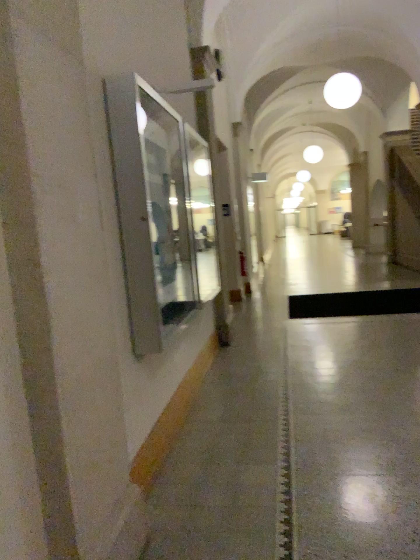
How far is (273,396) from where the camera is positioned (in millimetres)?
3682

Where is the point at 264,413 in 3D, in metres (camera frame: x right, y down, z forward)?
(0.40, 1.00, 3.37)

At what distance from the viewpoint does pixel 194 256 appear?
3.79 metres

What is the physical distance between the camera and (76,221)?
173 cm

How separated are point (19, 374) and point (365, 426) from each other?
2.33 meters

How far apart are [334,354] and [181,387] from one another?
1.68m

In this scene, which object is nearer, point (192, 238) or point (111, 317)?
point (111, 317)

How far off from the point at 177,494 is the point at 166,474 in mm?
212

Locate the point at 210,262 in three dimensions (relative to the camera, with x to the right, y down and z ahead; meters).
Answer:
(0.01, -0.11, 4.62)

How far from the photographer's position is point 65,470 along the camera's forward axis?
1.54 metres

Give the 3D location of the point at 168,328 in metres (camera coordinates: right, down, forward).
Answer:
(-0.29, 0.39, 3.40)

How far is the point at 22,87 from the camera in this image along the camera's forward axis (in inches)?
55.7

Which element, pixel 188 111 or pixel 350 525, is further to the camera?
pixel 188 111

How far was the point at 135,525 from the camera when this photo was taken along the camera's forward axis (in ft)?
6.63

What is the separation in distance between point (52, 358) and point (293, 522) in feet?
4.57

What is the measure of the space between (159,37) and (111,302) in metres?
2.43

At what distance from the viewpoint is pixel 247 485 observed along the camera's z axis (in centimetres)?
247

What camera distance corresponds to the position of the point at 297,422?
3178 mm

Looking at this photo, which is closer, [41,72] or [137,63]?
[41,72]

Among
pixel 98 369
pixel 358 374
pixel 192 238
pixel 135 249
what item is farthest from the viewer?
pixel 358 374

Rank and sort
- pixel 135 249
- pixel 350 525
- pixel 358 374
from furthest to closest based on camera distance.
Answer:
pixel 358 374
pixel 135 249
pixel 350 525

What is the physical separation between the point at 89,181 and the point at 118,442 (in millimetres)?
1097

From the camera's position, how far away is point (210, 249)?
466 cm
